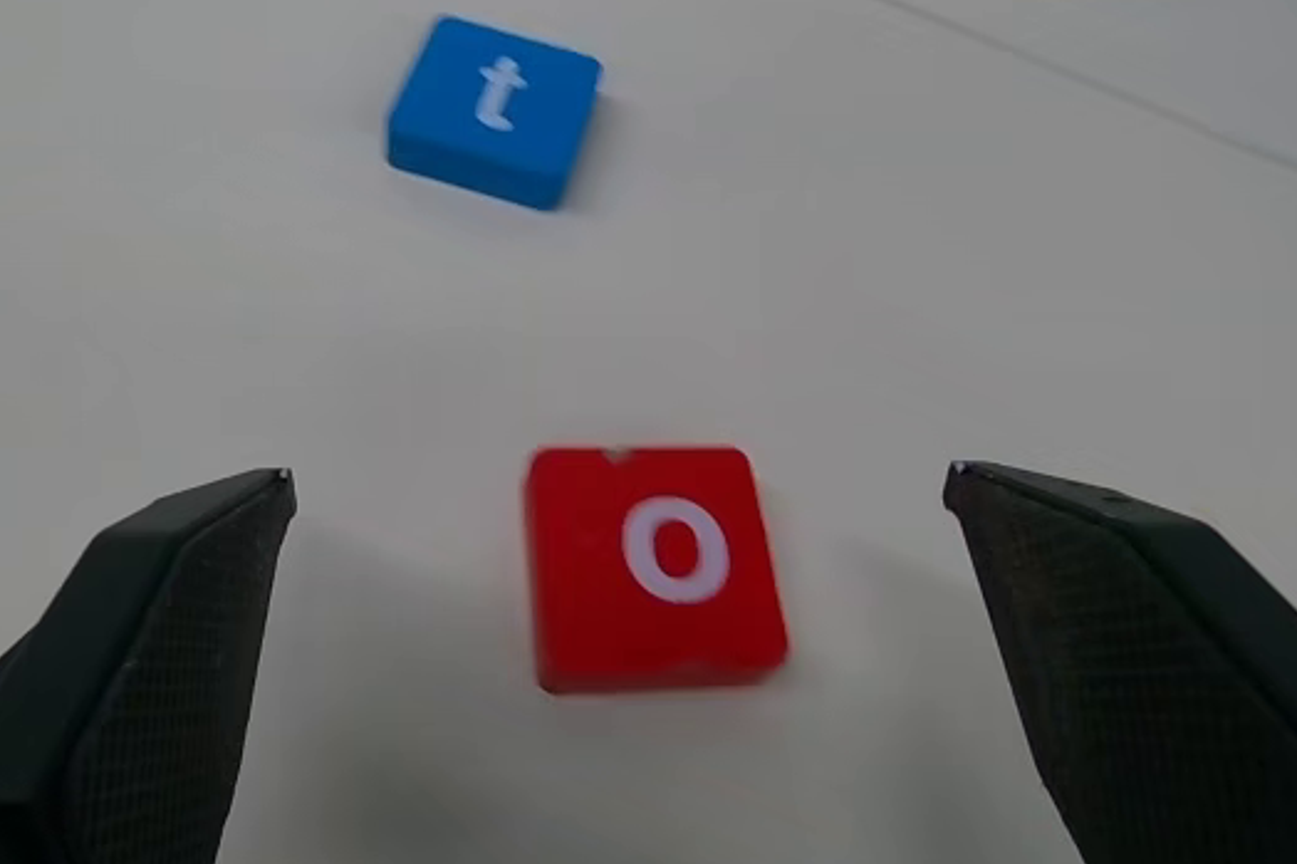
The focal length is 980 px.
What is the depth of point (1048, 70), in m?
0.222
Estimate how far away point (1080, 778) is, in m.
0.079
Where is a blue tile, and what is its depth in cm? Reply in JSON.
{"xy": [491, 117], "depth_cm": 17.0}
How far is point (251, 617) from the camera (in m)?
0.089
